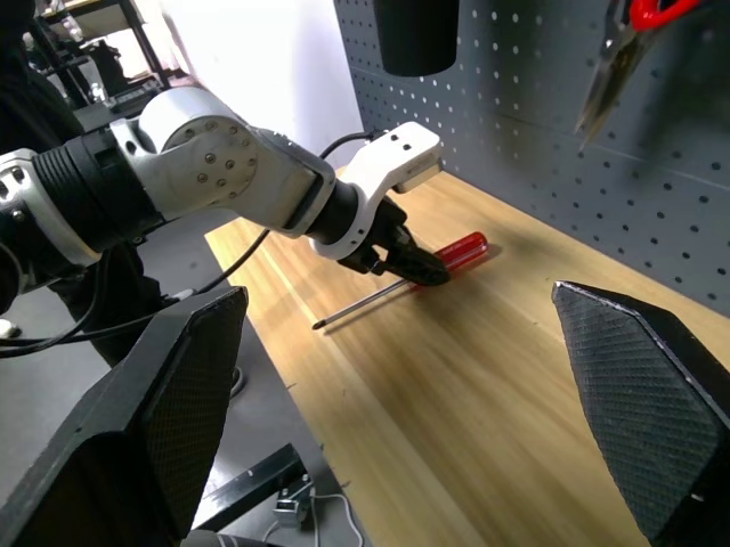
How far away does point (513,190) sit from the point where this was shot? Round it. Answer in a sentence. From the lens, point (513,190) is about 49 centimetres away.
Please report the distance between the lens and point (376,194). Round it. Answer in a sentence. The z-distance from the camera to point (376,194) is 34 centimetres.
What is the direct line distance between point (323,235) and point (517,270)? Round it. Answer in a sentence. From point (323,235) to point (517,270) it is 19 centimetres.
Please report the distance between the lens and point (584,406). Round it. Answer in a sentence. Point (584,406) sits 9 centimetres from the camera.
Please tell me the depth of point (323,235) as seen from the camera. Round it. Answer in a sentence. Point (323,235) lies at roughly 34 centimetres from the camera.
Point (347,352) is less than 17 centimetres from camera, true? Nope.
